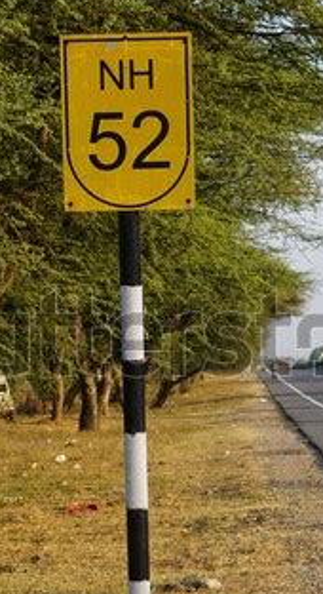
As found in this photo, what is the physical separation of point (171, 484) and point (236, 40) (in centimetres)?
896

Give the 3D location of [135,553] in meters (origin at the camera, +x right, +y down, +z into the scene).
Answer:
(-0.11, 1.07, 6.07)

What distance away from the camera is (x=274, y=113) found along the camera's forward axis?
38.3 feet

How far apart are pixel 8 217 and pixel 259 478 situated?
8.30 metres

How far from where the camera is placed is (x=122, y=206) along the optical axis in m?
6.01

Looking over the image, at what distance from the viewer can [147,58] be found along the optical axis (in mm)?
5990

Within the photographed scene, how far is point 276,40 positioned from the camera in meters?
11.1

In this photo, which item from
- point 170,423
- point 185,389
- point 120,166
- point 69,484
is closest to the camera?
point 120,166

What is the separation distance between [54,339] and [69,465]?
24.9 ft

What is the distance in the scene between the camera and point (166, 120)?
5992 millimetres

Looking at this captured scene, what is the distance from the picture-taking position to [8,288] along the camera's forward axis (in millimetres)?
14095

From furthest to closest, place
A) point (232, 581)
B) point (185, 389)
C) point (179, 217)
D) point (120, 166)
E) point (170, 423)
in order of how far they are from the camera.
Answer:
point (185, 389) → point (170, 423) → point (179, 217) → point (232, 581) → point (120, 166)

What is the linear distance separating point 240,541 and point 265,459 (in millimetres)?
10635

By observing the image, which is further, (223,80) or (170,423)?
(170,423)

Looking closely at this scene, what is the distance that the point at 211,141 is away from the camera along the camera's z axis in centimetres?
1158

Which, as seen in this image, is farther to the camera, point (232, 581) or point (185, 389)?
point (185, 389)

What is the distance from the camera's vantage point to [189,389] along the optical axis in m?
79.6

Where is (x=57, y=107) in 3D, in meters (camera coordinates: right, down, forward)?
(-0.71, -1.29, 10.02)

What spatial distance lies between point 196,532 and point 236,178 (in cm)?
335

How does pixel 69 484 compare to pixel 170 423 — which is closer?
pixel 69 484

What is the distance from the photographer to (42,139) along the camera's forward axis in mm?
10827

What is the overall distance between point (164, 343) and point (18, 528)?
14928mm

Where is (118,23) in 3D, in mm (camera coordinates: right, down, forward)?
(-295, -1883, 10165)
